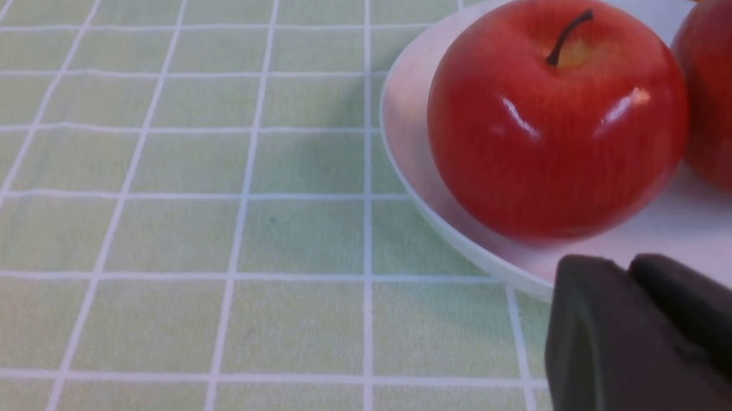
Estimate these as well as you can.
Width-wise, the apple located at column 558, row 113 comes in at 8 centimetres.
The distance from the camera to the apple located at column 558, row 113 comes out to 22 centimetres.
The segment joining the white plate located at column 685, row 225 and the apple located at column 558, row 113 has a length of 9 centimetres.
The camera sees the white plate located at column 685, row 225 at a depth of 28 centimetres.
